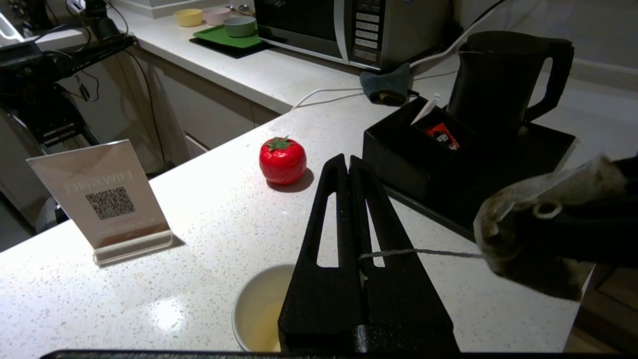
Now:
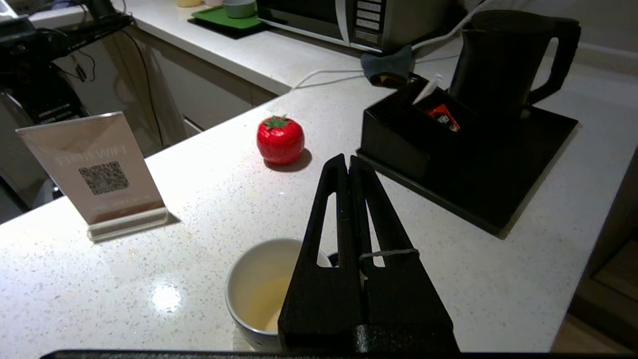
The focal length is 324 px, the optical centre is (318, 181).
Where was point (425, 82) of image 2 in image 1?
[424, 101]
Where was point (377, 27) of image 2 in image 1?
[375, 46]
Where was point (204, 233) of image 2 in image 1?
[208, 255]
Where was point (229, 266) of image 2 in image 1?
[234, 289]
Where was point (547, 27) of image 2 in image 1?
[541, 49]
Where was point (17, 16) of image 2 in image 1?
[23, 39]
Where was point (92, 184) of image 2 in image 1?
[99, 209]
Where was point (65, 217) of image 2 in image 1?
[70, 241]
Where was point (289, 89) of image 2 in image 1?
[290, 107]
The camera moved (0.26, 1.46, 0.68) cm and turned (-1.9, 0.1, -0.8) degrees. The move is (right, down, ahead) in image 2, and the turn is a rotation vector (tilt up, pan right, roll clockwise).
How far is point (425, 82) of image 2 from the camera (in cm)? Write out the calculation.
In image 1: (424, 101)
Lens distortion: small
With the camera's turn undone = (424, 101) rotated by (1.9, -0.1, 0.8) degrees = (425, 91)
Parallax in y = 91 - 82 = 9 px, too small to triangulate
Estimated depth ≈ 55.4 cm
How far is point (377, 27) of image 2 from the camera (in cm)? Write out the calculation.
In image 1: (375, 46)
Lens distortion: small
With the camera's turn undone = (375, 46) rotated by (1.9, -0.1, 0.8) degrees = (377, 34)
Parallax in y = 34 - 27 = 7 px, too small to triangulate
Estimated depth ≈ 74.4 cm
